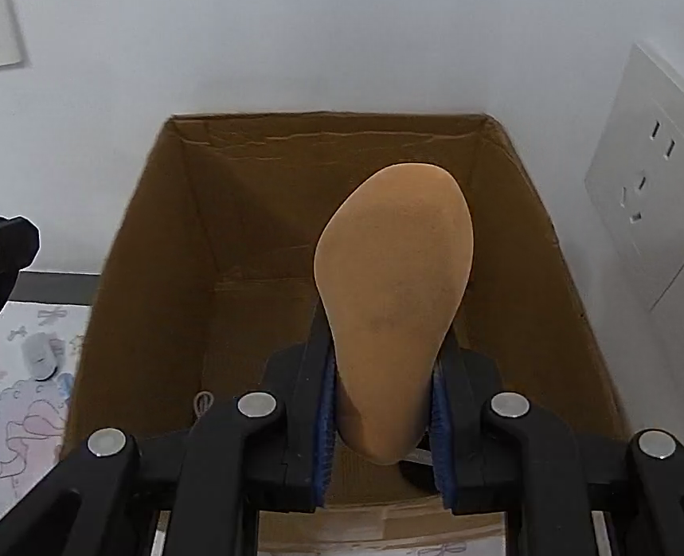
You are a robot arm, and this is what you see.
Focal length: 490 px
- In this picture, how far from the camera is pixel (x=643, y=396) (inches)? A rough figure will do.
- Around 8 in.
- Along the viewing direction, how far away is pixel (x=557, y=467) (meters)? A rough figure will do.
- Approximately 0.07 m.
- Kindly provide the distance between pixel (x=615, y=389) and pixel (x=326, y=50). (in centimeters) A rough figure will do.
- Roughly 30 cm.
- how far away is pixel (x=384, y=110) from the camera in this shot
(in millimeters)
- Depth: 383 mm.
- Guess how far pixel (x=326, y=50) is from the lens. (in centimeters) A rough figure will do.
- That's 34 cm.
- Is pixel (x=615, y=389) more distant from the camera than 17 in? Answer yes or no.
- no
